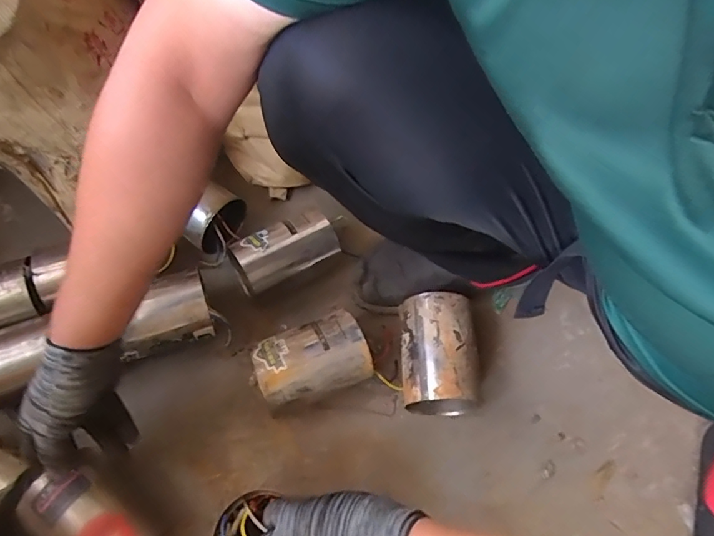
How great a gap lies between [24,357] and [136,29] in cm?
41.6

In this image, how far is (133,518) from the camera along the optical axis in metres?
0.46

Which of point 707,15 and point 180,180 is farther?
point 180,180

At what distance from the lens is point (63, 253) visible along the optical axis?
23.59 inches

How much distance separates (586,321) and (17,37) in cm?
75.7

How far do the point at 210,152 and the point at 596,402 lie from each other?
57.5 cm

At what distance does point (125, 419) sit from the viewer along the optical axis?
0.50 metres

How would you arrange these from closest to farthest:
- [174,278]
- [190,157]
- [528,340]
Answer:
1. [190,157]
2. [174,278]
3. [528,340]

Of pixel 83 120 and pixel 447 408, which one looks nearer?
pixel 83 120

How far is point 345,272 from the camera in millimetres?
701

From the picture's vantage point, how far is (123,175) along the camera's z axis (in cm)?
34.3

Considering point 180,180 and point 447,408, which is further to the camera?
point 447,408

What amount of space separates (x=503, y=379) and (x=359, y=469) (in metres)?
0.23

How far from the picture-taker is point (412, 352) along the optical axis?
0.59 metres

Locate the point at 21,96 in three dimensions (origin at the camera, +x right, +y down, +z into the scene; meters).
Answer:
(-0.360, -0.184, 0.489)

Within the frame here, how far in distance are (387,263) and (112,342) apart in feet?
1.21

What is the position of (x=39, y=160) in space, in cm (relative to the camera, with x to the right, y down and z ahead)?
(-38.0, -12.8, 54.7)

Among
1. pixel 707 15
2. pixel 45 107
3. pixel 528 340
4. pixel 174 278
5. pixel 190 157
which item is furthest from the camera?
pixel 528 340

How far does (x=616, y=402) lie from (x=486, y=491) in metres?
0.22

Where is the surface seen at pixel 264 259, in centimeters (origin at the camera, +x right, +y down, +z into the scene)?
(-12.0, -1.1, 61.6)

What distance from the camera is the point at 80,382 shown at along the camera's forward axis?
0.41 m

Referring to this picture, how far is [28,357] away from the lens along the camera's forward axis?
0.53 metres

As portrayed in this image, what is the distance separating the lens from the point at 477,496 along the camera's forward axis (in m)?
0.57
